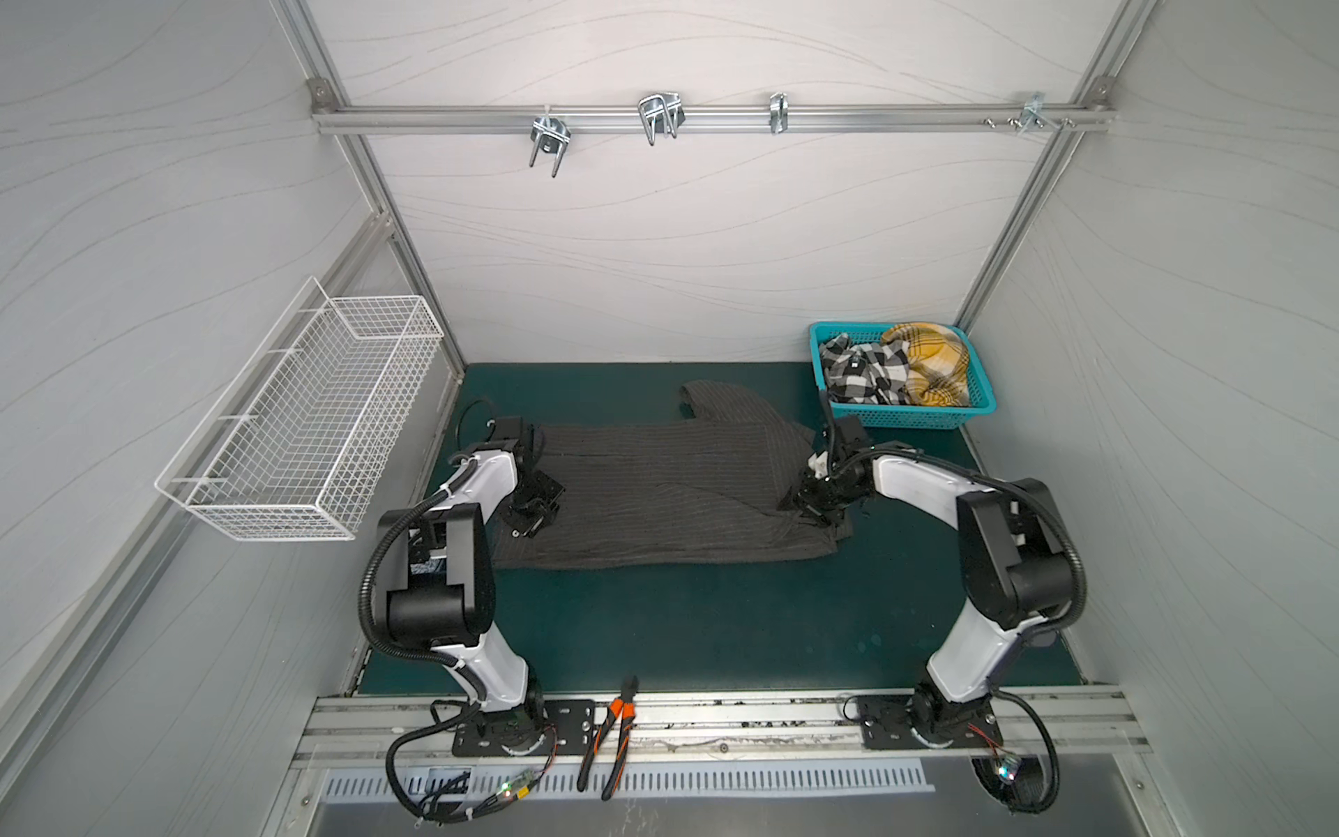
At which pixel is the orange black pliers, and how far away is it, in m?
(623, 704), 0.759 m
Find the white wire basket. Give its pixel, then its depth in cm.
(314, 420), 72.0 cm
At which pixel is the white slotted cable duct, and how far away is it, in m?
(775, 777), 0.714 m
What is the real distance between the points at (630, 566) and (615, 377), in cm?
51.8
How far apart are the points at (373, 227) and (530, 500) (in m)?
0.580
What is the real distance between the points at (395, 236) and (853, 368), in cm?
96.2
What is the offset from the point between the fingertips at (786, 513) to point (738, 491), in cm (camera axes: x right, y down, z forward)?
-8.2, -3.2, 6.1
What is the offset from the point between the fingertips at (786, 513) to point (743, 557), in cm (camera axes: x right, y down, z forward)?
-8.4, 7.1, -3.9
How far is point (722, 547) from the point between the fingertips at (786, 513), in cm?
13.7
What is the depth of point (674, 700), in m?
0.782
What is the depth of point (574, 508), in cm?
98.0
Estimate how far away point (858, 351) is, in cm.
114.4
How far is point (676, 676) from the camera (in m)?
0.798
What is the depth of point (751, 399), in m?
1.144
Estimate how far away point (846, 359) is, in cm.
112.7
